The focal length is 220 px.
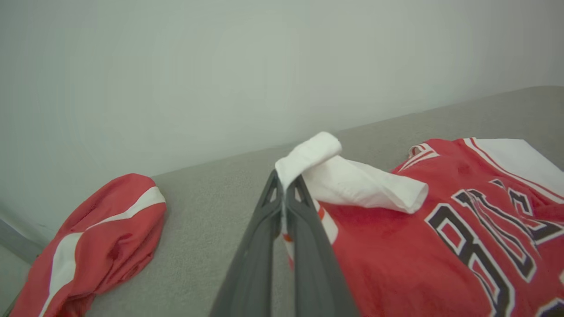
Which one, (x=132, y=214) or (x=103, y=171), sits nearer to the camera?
(x=132, y=214)

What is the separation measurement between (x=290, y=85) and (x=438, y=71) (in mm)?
385

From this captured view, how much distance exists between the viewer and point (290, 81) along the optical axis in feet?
1.59

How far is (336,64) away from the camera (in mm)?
483

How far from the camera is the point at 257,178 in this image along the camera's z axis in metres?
0.31

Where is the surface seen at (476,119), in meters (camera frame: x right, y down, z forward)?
(0.338, -0.059, 0.352)

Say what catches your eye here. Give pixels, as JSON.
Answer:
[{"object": "white sleeve", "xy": [353, 182]}, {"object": "garment", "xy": [423, 246]}]

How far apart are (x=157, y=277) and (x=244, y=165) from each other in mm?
193

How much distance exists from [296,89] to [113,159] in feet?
1.55

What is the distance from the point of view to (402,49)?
488 mm

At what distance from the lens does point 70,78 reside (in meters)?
0.41

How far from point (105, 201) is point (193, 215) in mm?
150

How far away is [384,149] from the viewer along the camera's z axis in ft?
1.04

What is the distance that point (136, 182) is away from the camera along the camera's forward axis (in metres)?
0.31

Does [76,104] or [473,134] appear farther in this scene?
[76,104]

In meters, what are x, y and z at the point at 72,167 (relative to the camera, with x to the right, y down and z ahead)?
(-0.507, 0.035, 0.505)

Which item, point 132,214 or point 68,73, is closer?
point 132,214

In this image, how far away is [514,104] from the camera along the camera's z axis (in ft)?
1.24
